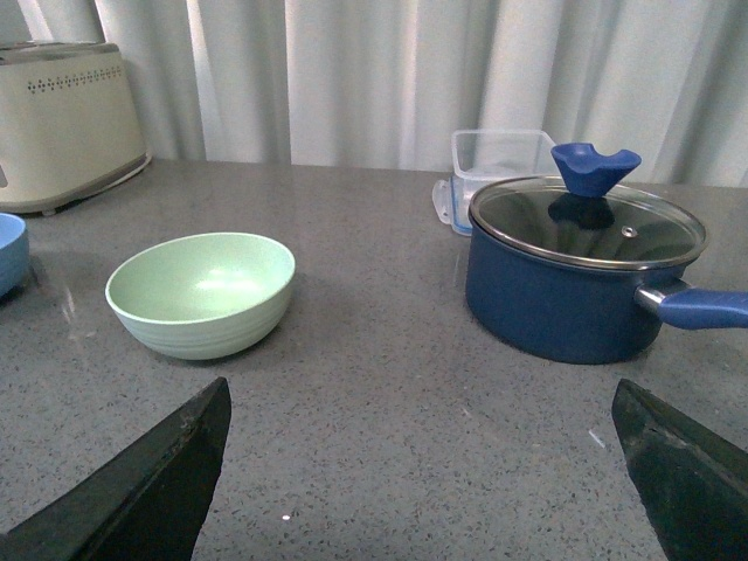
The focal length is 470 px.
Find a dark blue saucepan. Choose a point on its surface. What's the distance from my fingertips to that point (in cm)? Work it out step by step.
Where the fingertips would meet: at (411, 390), depth ~ 10.0 cm
Dark blue saucepan: at (575, 269), depth ~ 30.3 cm
Forward = object depth - fingertip depth = 30.3 - 10.0 = 20.3 cm
Right of the fingertips ~ 12.4 cm
Down from the fingertips ~ -3.4 cm
Distance = sqrt(forward**2 + right**2 + down**2) = sqrt(20.3**2 + 12.4**2 + (-3.4)**2) = 24.0 cm
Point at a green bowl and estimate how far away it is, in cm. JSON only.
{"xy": [201, 297], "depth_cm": 40.4}
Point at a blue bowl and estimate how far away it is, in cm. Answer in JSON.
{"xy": [14, 236], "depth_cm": 42.9}
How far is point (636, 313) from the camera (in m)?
0.322
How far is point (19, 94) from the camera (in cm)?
53.3
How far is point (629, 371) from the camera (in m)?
0.344
